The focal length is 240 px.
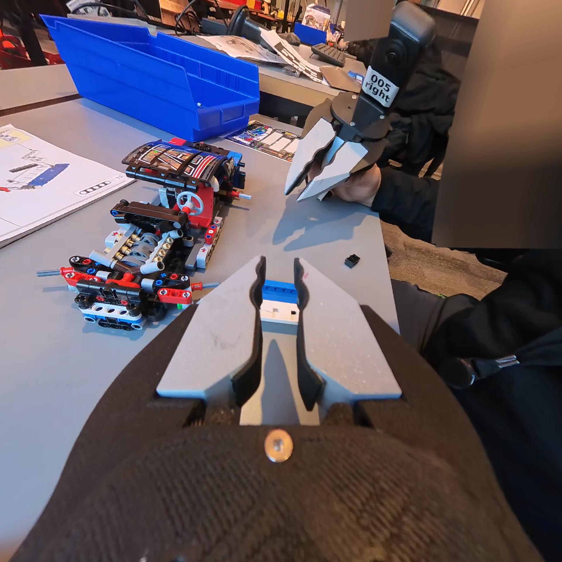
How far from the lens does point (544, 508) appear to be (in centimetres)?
17.0

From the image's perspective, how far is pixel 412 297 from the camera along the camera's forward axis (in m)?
0.411

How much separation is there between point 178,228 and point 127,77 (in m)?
0.376

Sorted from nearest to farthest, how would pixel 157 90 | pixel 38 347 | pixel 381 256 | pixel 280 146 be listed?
1. pixel 38 347
2. pixel 381 256
3. pixel 157 90
4. pixel 280 146

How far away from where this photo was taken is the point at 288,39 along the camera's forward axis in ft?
3.909

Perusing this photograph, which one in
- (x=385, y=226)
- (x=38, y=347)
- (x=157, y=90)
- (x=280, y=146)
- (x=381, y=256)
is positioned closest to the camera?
(x=38, y=347)

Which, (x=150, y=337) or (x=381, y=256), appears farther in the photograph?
(x=381, y=256)

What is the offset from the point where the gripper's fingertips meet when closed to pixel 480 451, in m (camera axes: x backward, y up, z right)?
(0.100, -0.053, 0.045)

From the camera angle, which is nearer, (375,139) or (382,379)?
(382,379)

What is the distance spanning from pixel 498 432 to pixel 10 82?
0.868 m

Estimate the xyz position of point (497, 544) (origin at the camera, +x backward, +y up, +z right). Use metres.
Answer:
(-0.039, -0.043, 0.036)

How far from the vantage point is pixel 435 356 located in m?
0.299

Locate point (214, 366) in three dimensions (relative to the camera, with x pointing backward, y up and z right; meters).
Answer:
(-0.070, -0.026, -0.020)

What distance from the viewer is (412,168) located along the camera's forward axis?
1090mm

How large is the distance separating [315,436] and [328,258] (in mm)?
241

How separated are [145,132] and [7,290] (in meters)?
0.351

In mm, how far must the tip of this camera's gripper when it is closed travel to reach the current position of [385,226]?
1766

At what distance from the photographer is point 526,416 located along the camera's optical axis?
190mm

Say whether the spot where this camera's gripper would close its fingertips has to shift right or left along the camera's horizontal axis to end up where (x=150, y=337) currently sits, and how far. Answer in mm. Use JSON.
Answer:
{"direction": "left", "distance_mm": 98}

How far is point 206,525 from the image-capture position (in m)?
0.040

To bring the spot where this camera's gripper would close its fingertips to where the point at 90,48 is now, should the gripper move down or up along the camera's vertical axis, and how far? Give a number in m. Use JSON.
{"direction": "up", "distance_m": 0.353}

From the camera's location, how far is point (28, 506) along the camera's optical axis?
11.2cm

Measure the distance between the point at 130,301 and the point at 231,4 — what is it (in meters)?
5.159

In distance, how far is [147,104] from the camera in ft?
1.302

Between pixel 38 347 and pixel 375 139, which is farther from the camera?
pixel 375 139

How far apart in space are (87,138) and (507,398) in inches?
23.46

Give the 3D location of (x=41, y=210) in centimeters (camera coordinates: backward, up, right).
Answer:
(-23.5, 7.0, -23.9)
